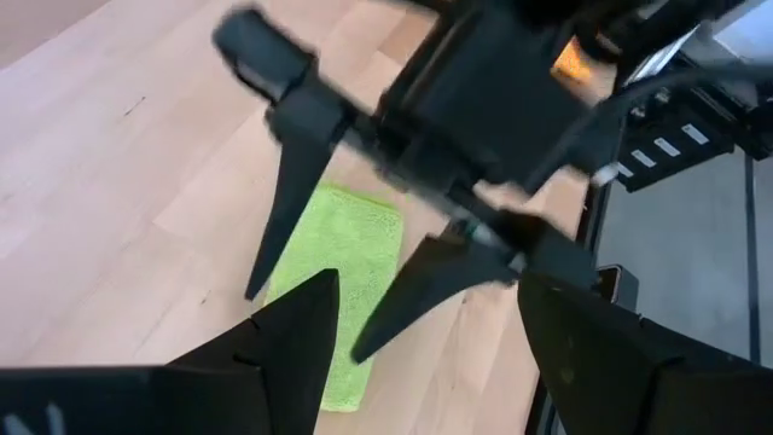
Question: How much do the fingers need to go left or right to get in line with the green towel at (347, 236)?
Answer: 4.5 cm left.

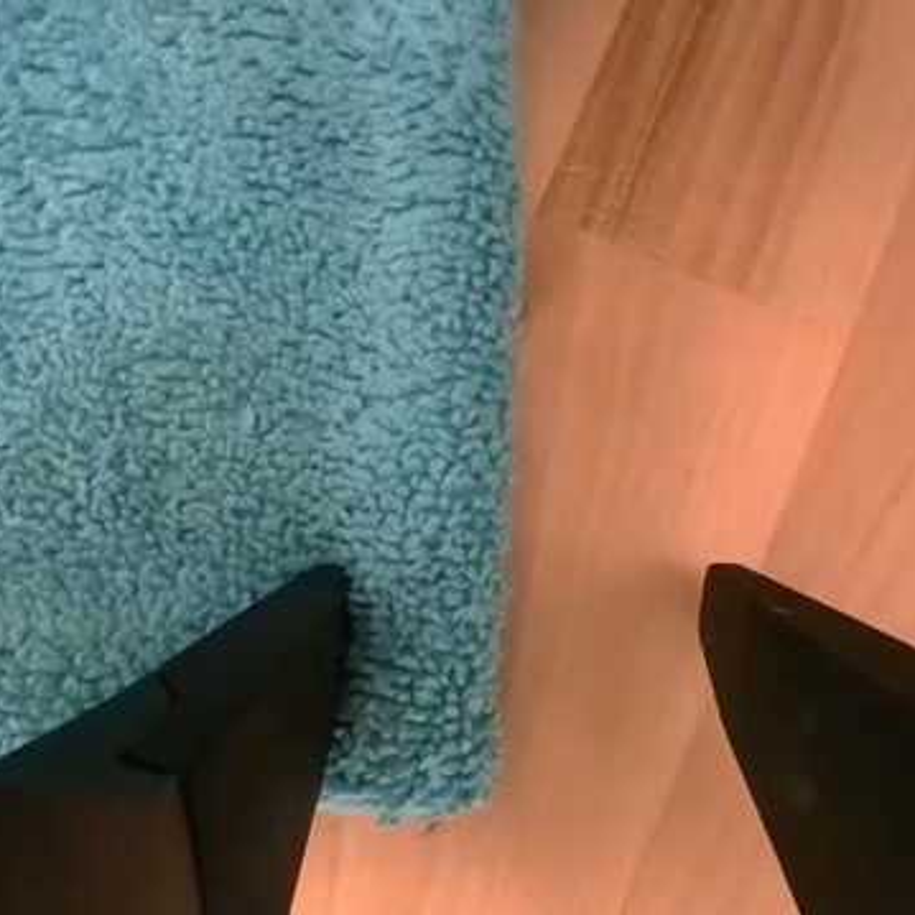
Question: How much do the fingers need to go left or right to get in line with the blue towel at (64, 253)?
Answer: 6.1 cm left.

